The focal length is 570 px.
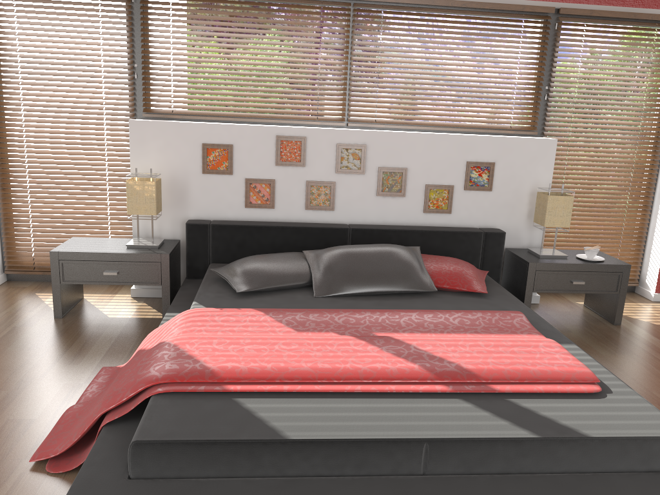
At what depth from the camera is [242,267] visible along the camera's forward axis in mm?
3257

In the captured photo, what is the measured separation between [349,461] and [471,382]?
2.06 feet

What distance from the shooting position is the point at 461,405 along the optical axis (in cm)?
205

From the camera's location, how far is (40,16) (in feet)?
12.4

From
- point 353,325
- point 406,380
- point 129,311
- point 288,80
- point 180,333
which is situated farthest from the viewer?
point 288,80

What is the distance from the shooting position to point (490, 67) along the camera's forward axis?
4.08 meters

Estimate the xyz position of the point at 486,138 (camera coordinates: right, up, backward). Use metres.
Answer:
(1.08, 0.75, -3.93)

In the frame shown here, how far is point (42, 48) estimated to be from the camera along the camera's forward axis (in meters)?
3.79

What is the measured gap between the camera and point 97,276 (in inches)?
137

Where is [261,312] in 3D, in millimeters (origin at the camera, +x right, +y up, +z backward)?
(-334, -315, -2782)

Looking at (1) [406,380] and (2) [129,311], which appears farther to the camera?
(2) [129,311]

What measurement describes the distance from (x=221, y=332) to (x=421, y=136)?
2080mm

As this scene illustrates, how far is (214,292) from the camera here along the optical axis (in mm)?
3151

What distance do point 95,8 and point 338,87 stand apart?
171 centimetres

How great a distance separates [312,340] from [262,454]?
713 millimetres

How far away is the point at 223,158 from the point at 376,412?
92.0 inches

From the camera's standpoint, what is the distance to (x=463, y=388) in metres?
2.13

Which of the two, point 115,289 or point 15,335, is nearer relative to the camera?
point 15,335

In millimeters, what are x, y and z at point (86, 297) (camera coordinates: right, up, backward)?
(-1666, -341, -3904)

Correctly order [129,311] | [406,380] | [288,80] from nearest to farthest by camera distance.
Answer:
[406,380]
[129,311]
[288,80]

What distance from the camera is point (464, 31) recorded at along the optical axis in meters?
4.08

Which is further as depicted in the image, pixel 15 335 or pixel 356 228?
pixel 356 228

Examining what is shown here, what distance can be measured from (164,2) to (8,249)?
6.74 ft
